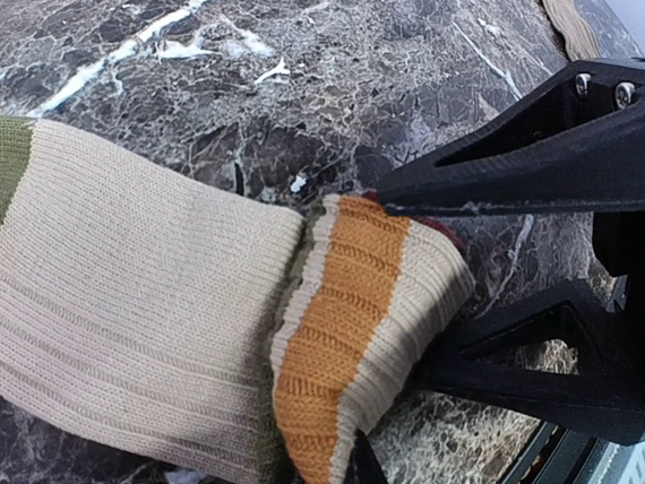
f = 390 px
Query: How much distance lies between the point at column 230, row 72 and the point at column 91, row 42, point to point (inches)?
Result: approximately 2.2 in
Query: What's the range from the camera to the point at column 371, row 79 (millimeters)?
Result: approximately 150 mm
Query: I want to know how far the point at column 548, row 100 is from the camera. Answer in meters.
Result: approximately 0.088 m
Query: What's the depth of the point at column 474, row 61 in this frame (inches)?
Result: approximately 7.2 in
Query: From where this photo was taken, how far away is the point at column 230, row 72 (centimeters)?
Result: approximately 12.7 cm
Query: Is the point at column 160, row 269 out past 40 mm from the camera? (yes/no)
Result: yes
